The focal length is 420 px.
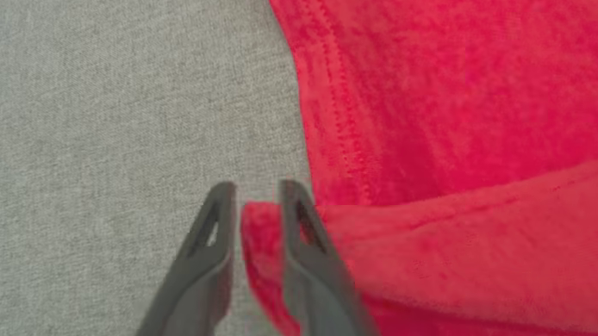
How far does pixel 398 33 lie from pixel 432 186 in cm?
5.0

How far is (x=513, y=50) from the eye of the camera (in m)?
0.136

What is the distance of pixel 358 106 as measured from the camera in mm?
142

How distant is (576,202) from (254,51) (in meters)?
0.112

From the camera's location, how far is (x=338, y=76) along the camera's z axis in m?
0.146

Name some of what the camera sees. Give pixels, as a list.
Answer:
- red hem (262, 254)

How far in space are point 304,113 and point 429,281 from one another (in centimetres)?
6.9

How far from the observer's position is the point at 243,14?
168 millimetres

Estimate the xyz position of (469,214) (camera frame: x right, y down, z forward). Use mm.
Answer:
(41, 11, 108)

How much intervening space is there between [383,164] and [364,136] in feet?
0.036

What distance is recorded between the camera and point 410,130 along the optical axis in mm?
133

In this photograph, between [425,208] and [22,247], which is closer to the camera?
[425,208]

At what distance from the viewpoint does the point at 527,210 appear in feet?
0.347

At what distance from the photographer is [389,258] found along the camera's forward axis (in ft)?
0.347

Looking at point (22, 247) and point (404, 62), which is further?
point (22, 247)

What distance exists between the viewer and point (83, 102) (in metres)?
0.174

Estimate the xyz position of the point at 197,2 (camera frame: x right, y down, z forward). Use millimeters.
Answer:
(-43, -71, 176)
